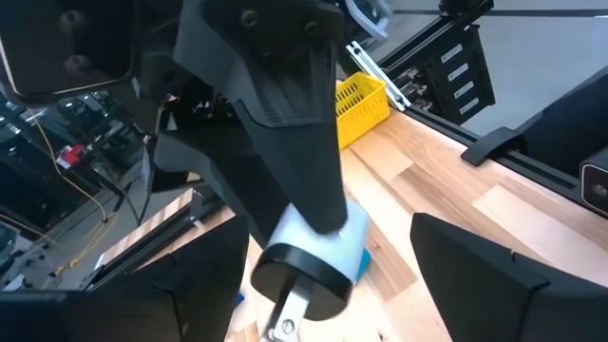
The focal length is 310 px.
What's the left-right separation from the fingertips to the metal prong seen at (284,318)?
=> Left by 0.016 m.
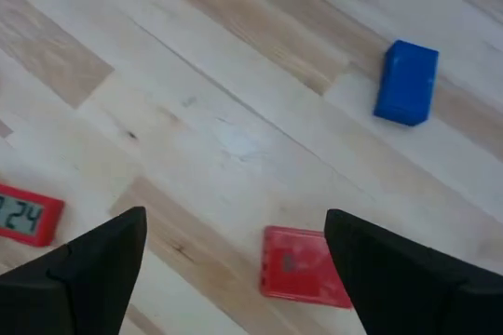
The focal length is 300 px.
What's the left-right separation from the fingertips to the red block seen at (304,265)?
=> Right by 0.049 m.
